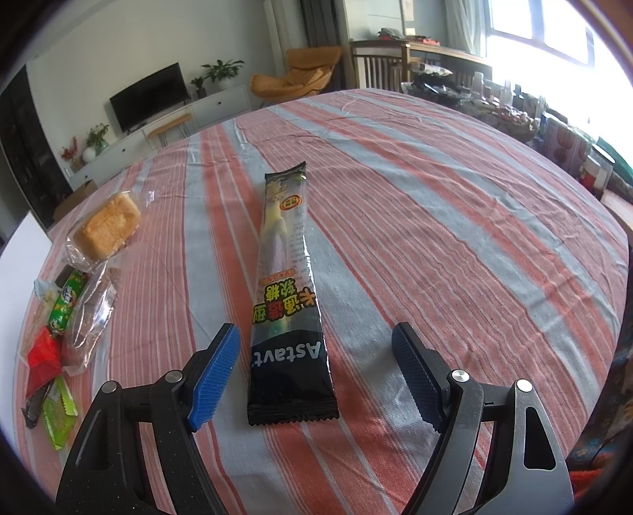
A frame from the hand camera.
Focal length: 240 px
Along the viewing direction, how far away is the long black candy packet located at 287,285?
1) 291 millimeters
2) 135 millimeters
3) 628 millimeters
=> 2
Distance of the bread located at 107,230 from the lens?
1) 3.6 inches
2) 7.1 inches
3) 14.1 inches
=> 2
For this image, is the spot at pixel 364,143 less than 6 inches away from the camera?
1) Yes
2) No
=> 2
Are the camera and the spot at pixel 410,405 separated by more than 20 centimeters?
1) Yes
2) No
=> 2
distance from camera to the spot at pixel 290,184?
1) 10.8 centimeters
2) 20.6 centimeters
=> 2
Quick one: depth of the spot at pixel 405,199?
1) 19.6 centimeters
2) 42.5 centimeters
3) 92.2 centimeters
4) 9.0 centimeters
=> 1
